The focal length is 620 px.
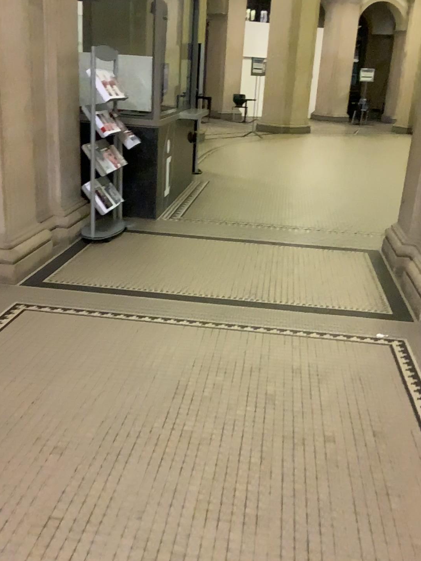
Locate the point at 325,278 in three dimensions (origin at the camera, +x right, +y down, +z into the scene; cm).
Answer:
(87, -1, 469)

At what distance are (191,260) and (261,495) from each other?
9.32 feet

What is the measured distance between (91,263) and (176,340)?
1496 millimetres

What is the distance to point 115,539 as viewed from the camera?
2030mm

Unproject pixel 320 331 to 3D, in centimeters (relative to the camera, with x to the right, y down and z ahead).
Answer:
(67, 31, 378)

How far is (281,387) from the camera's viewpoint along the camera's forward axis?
310 cm

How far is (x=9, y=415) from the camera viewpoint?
2.70m

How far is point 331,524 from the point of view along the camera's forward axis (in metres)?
2.15

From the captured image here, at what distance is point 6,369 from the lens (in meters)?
3.11

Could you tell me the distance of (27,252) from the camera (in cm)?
455

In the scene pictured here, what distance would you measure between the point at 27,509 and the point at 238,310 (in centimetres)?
212

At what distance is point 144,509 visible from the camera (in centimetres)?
218

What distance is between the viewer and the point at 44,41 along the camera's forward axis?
4.82 metres

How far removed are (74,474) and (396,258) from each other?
10.7 ft

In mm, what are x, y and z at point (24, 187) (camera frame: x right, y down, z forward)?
(-1343, -669, 4485)

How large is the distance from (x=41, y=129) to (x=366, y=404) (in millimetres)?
3319

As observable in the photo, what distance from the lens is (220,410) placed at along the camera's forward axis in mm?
2853

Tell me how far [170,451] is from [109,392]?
55 centimetres
